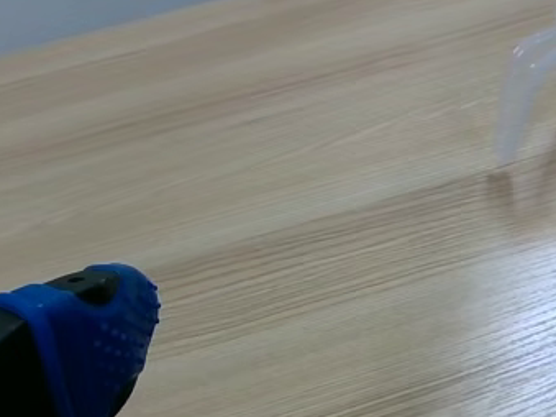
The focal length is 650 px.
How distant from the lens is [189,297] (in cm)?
40.7

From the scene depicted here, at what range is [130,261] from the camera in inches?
17.50

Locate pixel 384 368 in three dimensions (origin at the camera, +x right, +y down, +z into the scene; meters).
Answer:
(0.057, 0.085, 0.335)

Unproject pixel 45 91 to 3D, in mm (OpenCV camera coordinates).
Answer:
(-219, -110, 655)

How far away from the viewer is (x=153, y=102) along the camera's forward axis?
23.46 inches

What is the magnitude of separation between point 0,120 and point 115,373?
1.901 feet

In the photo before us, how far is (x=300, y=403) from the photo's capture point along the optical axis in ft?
1.088

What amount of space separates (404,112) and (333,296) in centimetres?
19.0

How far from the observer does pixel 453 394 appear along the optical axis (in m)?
0.313

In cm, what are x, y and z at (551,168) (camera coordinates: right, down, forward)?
(18.6, -2.8, 42.2)

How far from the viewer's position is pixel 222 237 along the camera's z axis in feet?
1.450

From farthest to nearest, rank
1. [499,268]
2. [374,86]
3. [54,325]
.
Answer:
[374,86], [499,268], [54,325]

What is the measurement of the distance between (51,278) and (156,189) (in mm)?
99

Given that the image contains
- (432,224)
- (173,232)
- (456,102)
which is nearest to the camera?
(432,224)

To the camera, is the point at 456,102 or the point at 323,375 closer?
the point at 323,375

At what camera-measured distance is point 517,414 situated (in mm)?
297

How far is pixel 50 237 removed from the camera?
19.04 inches

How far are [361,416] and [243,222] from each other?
0.574ft

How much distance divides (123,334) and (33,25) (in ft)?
2.581

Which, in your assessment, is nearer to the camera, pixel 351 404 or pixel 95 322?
pixel 95 322

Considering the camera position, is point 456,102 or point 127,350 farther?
point 456,102

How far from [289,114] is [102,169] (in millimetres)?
154

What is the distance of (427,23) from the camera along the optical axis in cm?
60.3
